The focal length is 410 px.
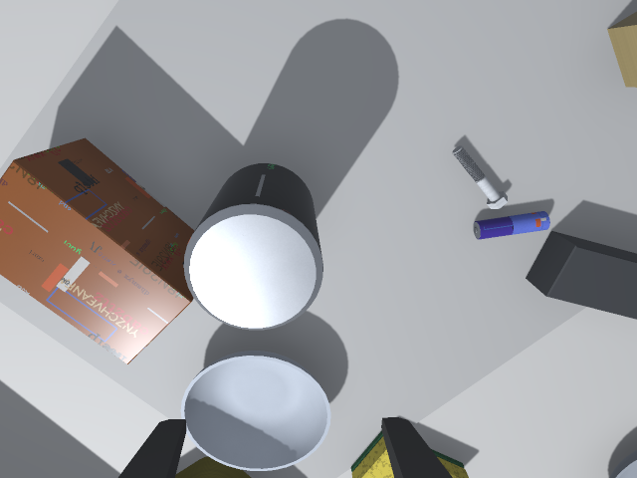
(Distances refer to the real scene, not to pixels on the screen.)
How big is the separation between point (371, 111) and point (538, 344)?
0.827 feet

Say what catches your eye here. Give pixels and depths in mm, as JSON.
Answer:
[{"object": "can", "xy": [257, 250], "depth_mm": 207}, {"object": "block", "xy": [619, 282], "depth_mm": 318}, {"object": "battery", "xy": [512, 225], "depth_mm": 316}, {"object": "bolt", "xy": [481, 179], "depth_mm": 305}, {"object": "box", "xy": [86, 245], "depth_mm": 227}, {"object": "bowl", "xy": [256, 411], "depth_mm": 382}]

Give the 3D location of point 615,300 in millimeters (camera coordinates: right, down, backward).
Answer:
(218, 45, -324)

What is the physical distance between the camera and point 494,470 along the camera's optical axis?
0.43 meters

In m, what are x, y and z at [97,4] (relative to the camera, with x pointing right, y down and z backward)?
(-0.145, -0.153, -0.256)

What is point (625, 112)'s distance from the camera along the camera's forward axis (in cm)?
30.4

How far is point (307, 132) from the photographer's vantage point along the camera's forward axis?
294mm

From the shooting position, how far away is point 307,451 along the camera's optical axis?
1.197 ft

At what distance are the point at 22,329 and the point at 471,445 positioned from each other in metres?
0.43

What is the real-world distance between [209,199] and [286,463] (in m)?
0.25

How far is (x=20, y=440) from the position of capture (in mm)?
388

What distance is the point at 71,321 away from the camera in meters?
0.24

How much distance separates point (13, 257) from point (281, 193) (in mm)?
163

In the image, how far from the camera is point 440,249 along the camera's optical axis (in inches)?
13.18

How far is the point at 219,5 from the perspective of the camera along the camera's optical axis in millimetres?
260
